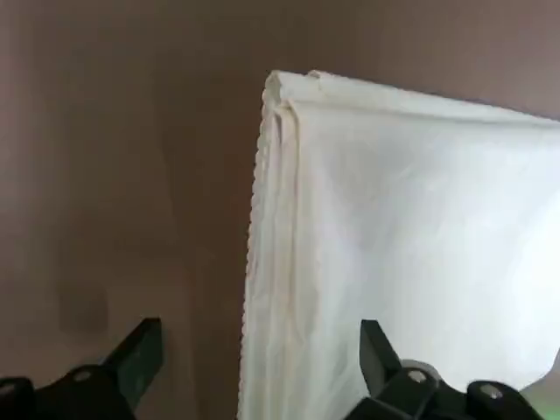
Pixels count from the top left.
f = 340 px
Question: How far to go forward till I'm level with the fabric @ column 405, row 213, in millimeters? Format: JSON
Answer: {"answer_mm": 50}

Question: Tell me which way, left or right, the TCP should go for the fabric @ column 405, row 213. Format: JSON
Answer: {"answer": "right"}

